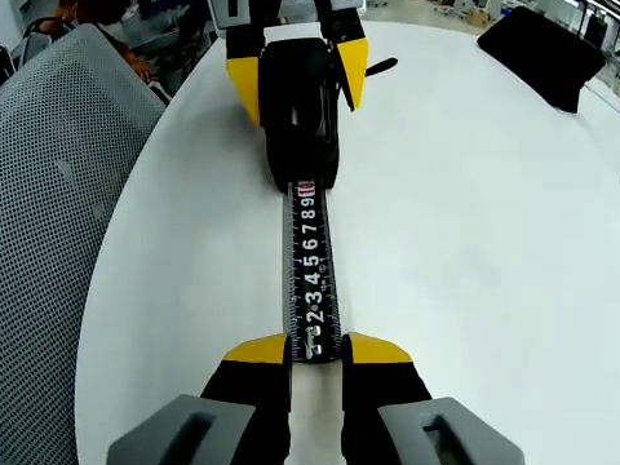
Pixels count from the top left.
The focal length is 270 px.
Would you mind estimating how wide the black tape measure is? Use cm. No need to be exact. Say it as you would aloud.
two centimetres
